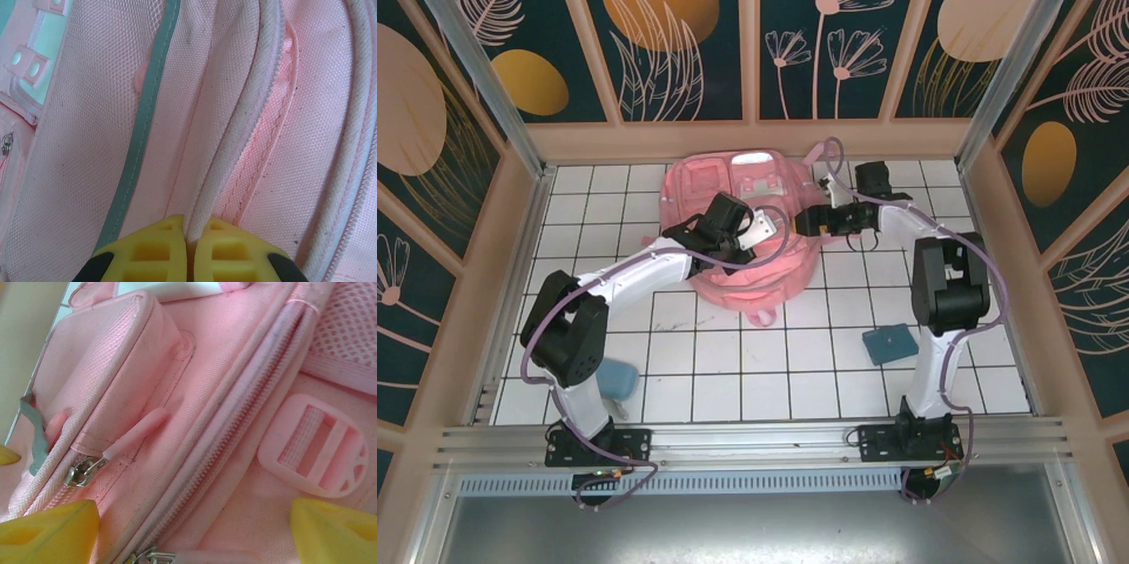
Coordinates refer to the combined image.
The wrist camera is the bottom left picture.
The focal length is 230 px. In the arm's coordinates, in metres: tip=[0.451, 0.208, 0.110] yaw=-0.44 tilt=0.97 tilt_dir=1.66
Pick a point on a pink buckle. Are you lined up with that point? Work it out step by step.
Pink buckle: pixel (312, 447)
Where the gripper would land if it went straight down: (193, 511)
Error right in the picture ≈ 0.043 m
Error up in the picture ≈ 0.023 m
Picture right, in the arm's axes = (cos(yaw), sin(yaw)) = (cos(-0.44), sin(-0.44)) = (0.905, -0.426)
Picture up, in the arm's axes = (-sin(yaw), cos(yaw)) = (0.426, 0.905)
Move = error right × picture right + error up × picture up = 0.043 × (0.905, -0.426) + 0.023 × (0.426, 0.905) = (0.049, 0.002) m
Goal = tip + move = (0.451, 0.208) + (0.049, 0.002) = (0.500, 0.210) m
Distance to move = √(0.049² + 0.002²) = 0.049 m
Lined up (within 0.02 m)? 0.049 ≥ 0.02, so no
